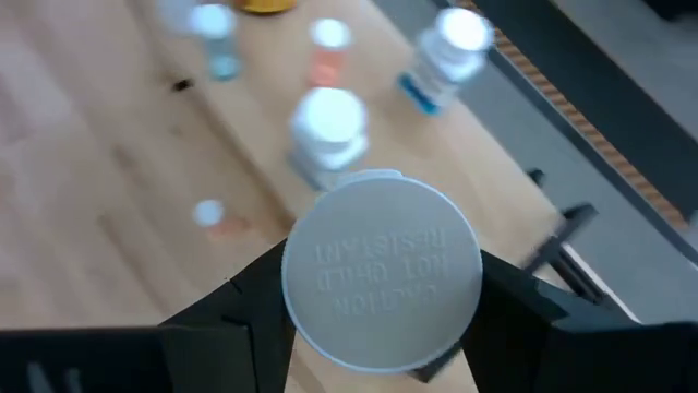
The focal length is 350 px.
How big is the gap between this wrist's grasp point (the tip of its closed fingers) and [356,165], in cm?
20.6

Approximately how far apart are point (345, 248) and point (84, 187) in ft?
1.465

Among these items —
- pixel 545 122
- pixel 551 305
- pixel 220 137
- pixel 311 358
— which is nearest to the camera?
pixel 551 305

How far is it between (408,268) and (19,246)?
47.2cm

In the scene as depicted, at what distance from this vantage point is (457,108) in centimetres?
34.6

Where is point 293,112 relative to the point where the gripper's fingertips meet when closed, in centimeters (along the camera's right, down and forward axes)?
(-5.7, -9.1, 20.7)

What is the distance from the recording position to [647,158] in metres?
1.700

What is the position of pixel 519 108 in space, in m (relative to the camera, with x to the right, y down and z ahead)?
(0.836, -0.414, 1.703)

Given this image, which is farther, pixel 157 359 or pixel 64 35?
pixel 64 35

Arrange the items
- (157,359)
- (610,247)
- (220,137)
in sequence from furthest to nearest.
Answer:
(610,247) > (220,137) > (157,359)

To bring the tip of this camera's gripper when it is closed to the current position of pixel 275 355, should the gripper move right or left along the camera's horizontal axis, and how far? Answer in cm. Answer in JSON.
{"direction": "left", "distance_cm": 2.6}

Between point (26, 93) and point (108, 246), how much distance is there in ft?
0.739

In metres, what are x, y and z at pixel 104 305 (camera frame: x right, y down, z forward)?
(-0.256, 0.117, 0.374)

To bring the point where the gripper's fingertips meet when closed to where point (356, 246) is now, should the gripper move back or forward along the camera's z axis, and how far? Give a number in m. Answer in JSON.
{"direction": "back", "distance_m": 0.028}

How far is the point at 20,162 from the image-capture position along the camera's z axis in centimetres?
40.6

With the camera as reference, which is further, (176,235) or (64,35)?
(64,35)

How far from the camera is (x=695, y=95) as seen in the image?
1.879 m

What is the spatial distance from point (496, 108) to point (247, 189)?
1.546 meters

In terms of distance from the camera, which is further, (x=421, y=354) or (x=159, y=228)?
(x=159, y=228)

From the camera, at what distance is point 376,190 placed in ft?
0.266

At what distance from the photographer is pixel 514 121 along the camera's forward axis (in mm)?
1667

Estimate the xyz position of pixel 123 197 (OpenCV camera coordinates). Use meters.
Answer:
(-0.259, 0.003, 0.412)

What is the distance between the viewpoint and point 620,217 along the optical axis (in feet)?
5.244

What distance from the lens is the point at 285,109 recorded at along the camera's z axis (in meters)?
0.316

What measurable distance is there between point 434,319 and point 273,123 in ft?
0.852

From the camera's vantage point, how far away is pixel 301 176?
295 millimetres

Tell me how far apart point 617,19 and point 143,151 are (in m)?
2.542
